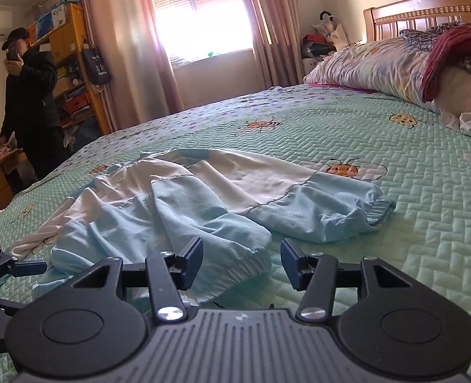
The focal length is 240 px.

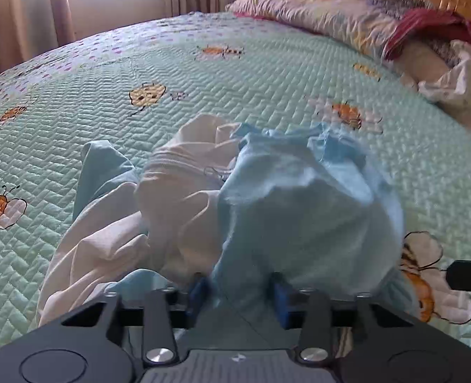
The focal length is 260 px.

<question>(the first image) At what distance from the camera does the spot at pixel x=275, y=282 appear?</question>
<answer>8.1 inches.</answer>
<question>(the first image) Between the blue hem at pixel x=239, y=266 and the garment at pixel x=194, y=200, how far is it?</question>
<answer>7.6 inches.</answer>
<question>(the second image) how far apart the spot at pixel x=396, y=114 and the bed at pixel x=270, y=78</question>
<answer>10.7 inches.</answer>
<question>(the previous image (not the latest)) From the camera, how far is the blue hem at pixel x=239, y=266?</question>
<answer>7.7 inches.</answer>
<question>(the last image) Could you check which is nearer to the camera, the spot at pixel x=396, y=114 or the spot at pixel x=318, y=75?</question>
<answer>The spot at pixel x=396, y=114.</answer>
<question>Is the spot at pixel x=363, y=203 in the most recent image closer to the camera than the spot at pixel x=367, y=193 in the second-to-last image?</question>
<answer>Yes.</answer>
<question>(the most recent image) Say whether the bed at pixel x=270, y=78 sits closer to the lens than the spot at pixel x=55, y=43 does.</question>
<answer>Yes.</answer>
